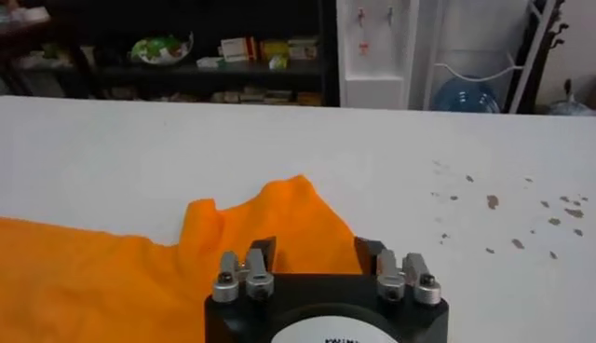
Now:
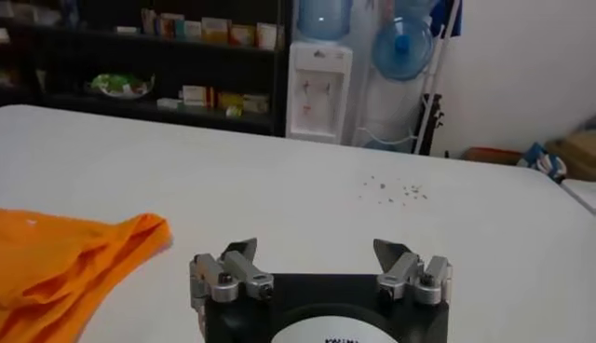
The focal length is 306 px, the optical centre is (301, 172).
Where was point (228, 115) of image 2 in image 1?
[272, 68]
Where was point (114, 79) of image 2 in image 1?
[151, 44]
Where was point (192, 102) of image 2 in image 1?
[233, 58]
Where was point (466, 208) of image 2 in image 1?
out of view
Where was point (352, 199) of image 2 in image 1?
[426, 246]
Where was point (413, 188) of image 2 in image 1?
[565, 205]
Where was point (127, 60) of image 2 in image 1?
[162, 20]
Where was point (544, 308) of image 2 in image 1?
out of view
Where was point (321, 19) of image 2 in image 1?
out of view
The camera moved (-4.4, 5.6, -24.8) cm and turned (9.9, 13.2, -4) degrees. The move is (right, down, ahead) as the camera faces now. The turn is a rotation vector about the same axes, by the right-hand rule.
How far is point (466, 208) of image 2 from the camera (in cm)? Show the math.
In image 1: out of view, so can't triangulate
Estimated depth ~ 47.6 cm
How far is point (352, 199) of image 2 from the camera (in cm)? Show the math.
In image 1: (426, 246)
Lens distortion: small
Without the rotation = (426, 246) rotated by (-9.9, -13.2, 4) degrees = (347, 305)
Disparity in y = 305 - 199 = 106 px
Pixels from centre = 305 - 172 = 133 px
Depth = (focal length * move down - pixels from centre * move ahead) / disparity = (306 * 5.6 - 133 * (-24.8)) / 106 = (1713.6 - (-3298.4)) / 106 = 5012 / 106 = 47.3 cm
